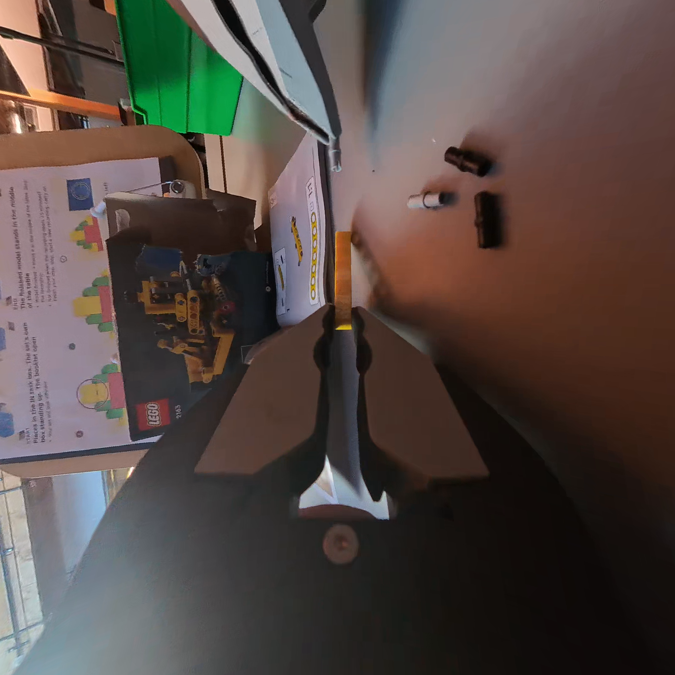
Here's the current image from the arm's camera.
Which is closer to where the photo was taken from, pixel column 460, row 38 or the board at column 46, row 308? -> pixel column 460, row 38
Work out which of pixel column 40, row 497 and the box at column 181, row 316 is closer to the camera. -> box at column 181, row 316
Estimate depth: pixel column 47, row 167. Give it in meters. -> 0.302
